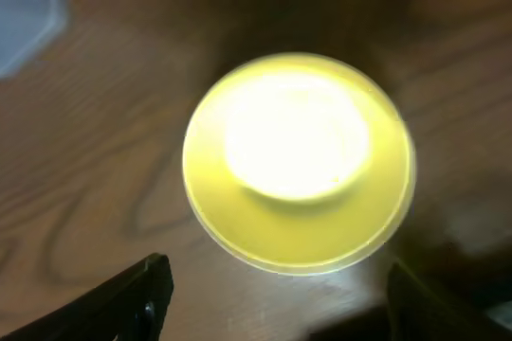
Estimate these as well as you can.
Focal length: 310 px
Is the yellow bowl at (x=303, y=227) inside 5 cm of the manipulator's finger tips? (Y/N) N
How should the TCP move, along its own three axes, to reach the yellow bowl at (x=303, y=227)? right by 1.8 cm / down by 4.5 cm / forward by 9.3 cm
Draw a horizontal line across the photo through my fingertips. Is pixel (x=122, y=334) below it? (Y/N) Y
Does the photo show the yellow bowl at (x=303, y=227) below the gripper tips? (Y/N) N
